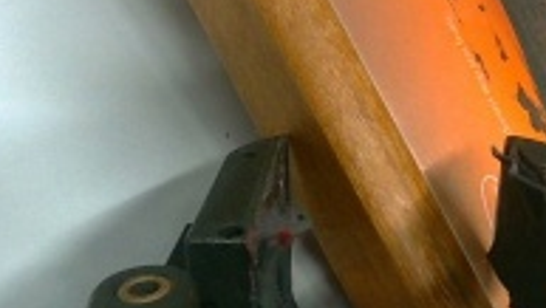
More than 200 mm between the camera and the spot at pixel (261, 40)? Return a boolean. false
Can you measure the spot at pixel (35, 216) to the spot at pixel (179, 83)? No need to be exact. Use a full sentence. Between the spot at pixel (35, 216) and the spot at pixel (179, 83), the distance is 41 mm.
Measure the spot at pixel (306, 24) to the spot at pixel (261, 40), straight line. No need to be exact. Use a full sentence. The vector from the spot at pixel (306, 24) to the spot at pixel (261, 40) has a length of 7 mm.
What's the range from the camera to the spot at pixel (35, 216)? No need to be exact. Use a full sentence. The spot at pixel (35, 216) lies at roughly 114 mm from the camera.
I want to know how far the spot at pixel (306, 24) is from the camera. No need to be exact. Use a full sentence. The image puts the spot at pixel (306, 24) at a depth of 84 mm.
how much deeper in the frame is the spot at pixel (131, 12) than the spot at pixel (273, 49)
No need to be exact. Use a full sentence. Seen from the camera, the spot at pixel (131, 12) lies further off than the spot at pixel (273, 49) by about 57 mm.
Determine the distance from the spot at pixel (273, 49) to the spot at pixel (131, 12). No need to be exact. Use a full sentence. A string stretched from the spot at pixel (273, 49) to the spot at pixel (131, 12) would measure 67 mm.
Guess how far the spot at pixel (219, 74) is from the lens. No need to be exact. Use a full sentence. Along the camera's viewing axis, the spot at pixel (219, 74) is 139 mm out.
